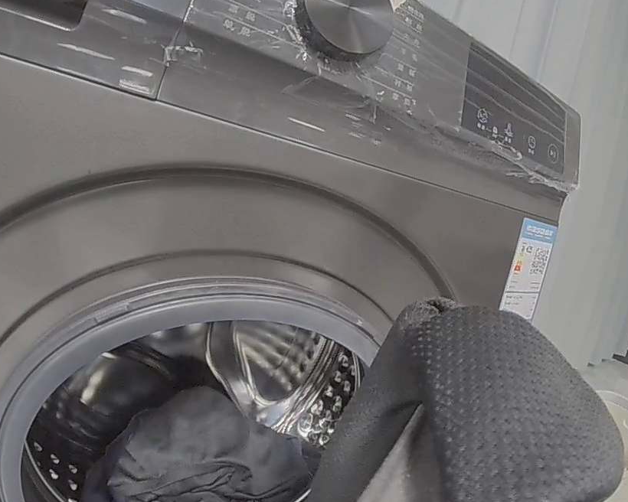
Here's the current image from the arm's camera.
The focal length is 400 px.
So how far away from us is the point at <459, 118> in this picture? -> About 26.1 centimetres
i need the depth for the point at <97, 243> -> About 21.8 centimetres
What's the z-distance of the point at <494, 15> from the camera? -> About 88.7 centimetres
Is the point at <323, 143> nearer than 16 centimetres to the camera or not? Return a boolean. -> False
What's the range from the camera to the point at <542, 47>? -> About 98.1 centimetres
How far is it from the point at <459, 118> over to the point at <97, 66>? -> About 22.6 centimetres
